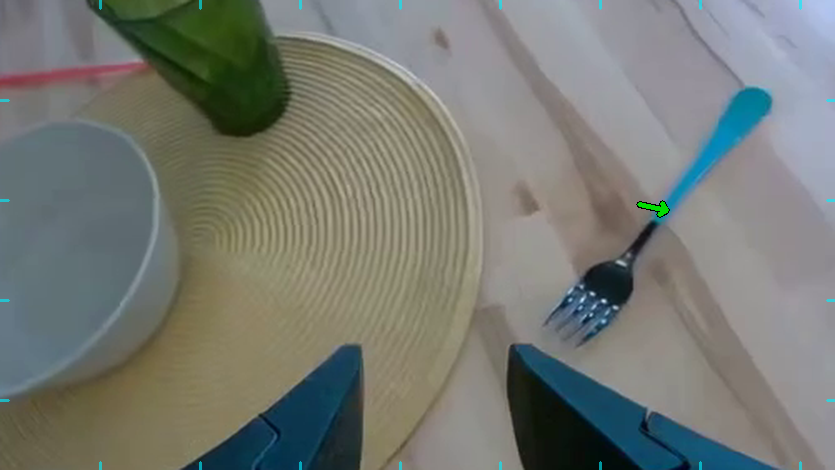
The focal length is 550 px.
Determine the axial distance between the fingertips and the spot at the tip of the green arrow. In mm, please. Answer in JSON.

{"result_mm": 202}

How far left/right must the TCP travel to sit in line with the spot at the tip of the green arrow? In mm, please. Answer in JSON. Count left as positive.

{"left_mm": -140}

